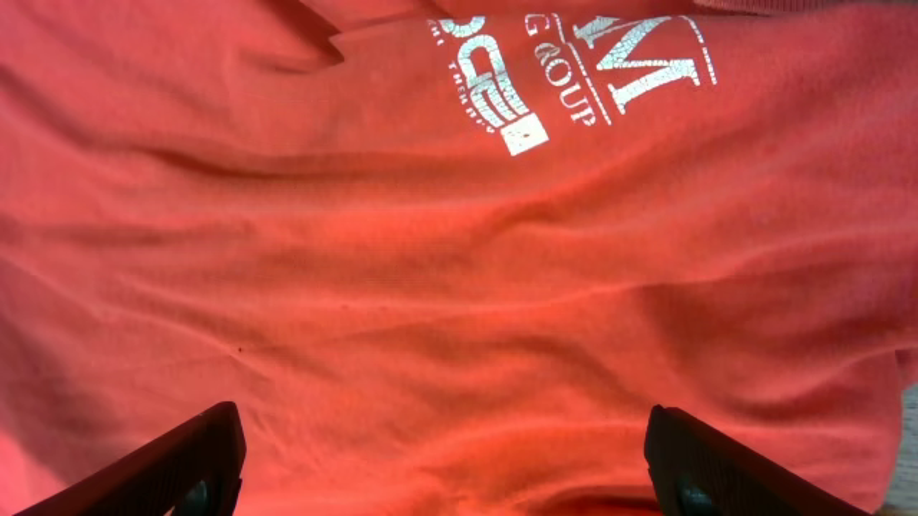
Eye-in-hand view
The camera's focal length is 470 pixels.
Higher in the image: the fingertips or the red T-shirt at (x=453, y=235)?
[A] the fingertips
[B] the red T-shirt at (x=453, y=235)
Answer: [B]
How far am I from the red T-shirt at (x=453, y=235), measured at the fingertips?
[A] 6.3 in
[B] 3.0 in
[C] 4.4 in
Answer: [C]
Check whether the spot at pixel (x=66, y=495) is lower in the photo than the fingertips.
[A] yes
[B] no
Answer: [A]
